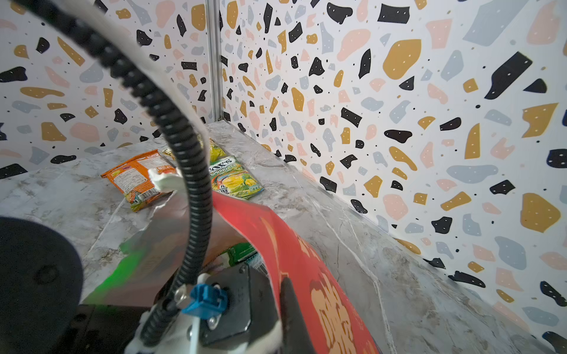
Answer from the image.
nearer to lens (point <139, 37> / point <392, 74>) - point <392, 74>
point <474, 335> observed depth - 0.338 m
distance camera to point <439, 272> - 0.430 m
